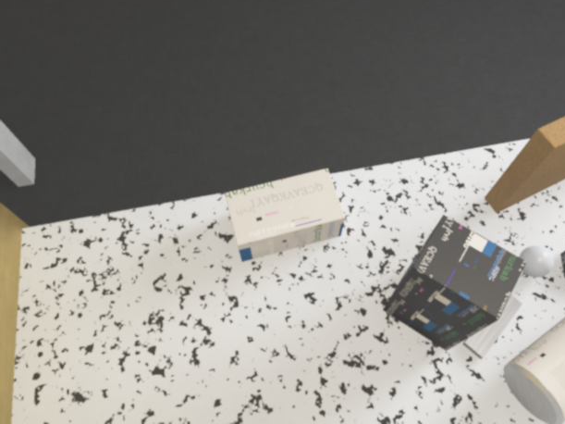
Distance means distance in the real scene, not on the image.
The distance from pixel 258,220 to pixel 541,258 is 0.347 m.
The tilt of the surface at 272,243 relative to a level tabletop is 90 degrees.
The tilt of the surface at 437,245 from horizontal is 0 degrees.
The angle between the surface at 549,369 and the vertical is 70 degrees.
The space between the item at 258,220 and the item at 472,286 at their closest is 0.094 m.
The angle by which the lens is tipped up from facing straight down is 26 degrees.
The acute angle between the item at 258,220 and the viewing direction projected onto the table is 77 degrees.
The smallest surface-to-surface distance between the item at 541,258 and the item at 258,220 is 0.225 m.
